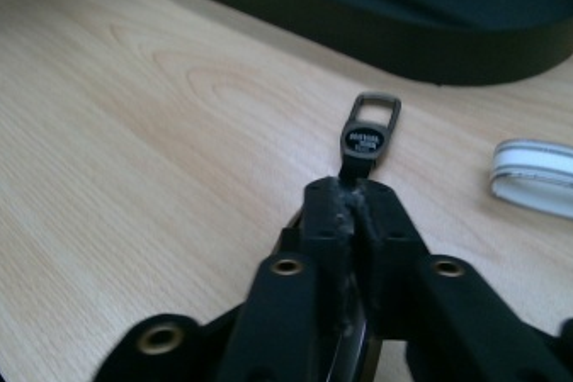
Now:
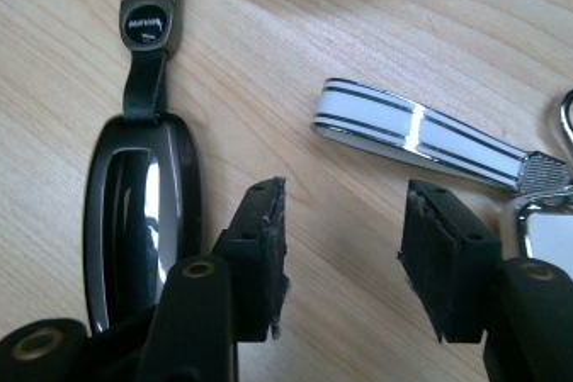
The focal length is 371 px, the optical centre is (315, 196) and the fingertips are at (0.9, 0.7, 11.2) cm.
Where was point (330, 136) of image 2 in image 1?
[506, 195]
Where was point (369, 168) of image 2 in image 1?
[547, 228]
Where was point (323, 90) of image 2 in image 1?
[496, 154]
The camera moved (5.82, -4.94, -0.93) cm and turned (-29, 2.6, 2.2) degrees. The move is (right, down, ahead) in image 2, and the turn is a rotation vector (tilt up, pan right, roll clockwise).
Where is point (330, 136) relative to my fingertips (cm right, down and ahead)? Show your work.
In image 1: (506, 195)
Lens distortion: small
Corrected for the turn = (506, 195) rotated by (29, -2.6, -2.2) degrees = (507, -17)
Disparity in x = 507 − 330 = 177 px
Pixels from centre = 507 − 315 = 192 px
Depth = (focal length × move right − pixels from centre × move ahead) ÷ disparity = (371 × 5.82 − 192 × (-0.93)) ÷ 177 = (2159.22 − (-178.56)) ÷ 177 = 2337.78 ÷ 177 = 13.2 cm
Right of the camera = (x − centre x) × depth ÷ focal length = (330 − 315) × 13.2 ÷ 371 = 0.5 cm
Down from the camera = (y − centre y) × depth ÷ focal length = (136 − 196) × 13.2 ÷ 371 = -2.1 cm
Offset = (right, down, depth) − fingertips = (0.5, -2.1, 13.2) − (0.9, 0.7, 11.2) = (-0.4, -2.8, 2.0) cm
Would the fingertips close on that exact spot? no
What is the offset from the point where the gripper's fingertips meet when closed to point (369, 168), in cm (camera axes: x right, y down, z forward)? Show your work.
In image 1: (547, 228)
Lens distortion: small
Corrected for the turn = (547, 228) rotated by (29, -2.6, -2.2) degrees = (542, 22)
Disparity in x = 542 − 369 = 173 px
Pixels from centre = 542 − 315 = 227 px
Depth = (focal length × move right − pixels from centre × move ahead) ÷ disparity = (371 × 5.82 − 227 × (-0.93)) ÷ 173 = (2159.22 − (-211.11)) ÷ 173 = 2370.33 ÷ 173 = 13.7 cm
Right of the camera = (x − centre x) × depth ÷ focal length = (369 − 315) × 13.7 ÷ 371 = 2.0 cm
Down from the camera = (y − centre y) × depth ÷ focal length = (168 − 196) × 13.7 ÷ 371 = -1.0 cm
Offset = (right, down, depth) − fingertips = (2.0, -1.0, 13.7) − (0.9, 0.7, 11.2) = (1.1, -1.7, 2.5) cm
Would the fingertips close on that exact spot? no
